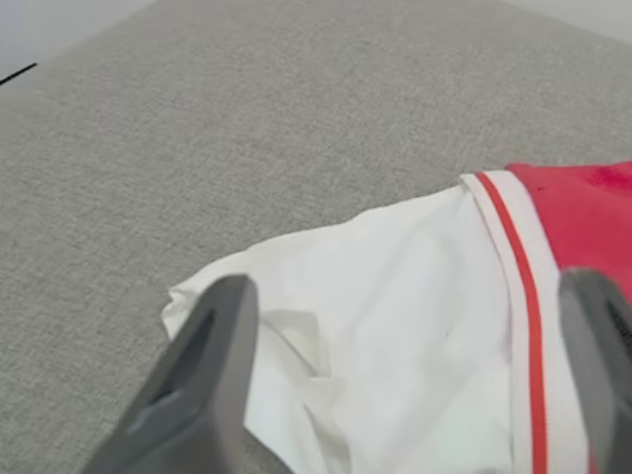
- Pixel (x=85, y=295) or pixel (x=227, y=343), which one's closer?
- Pixel (x=227, y=343)
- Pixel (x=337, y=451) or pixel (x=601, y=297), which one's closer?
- Pixel (x=601, y=297)
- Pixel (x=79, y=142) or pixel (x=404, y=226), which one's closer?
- Pixel (x=404, y=226)
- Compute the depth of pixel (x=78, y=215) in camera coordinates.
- 279mm
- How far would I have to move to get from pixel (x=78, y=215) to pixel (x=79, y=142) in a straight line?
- 46mm
